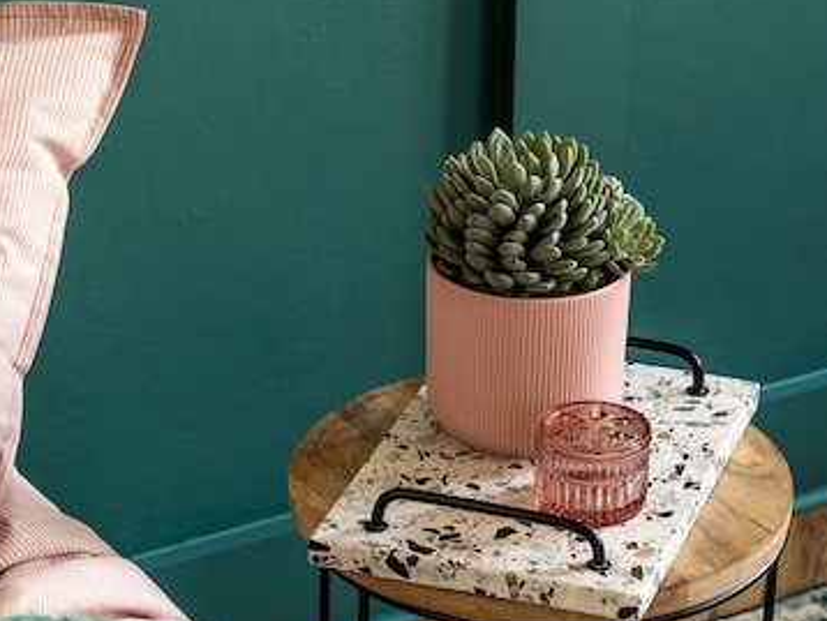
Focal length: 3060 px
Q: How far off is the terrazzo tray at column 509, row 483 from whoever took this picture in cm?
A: 235 cm from the camera.
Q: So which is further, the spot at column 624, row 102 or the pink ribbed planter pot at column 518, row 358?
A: The spot at column 624, row 102 sits farther back.
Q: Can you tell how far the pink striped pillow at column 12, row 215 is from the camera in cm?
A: The depth is 226 cm.
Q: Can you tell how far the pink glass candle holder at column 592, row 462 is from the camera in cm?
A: It's roughly 226 cm from the lens.
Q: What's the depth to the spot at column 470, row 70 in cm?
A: Roughly 294 cm.
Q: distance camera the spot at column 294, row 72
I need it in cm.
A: Approximately 283 cm.
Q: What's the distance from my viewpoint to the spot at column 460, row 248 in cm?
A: Somewhere near 234 cm.
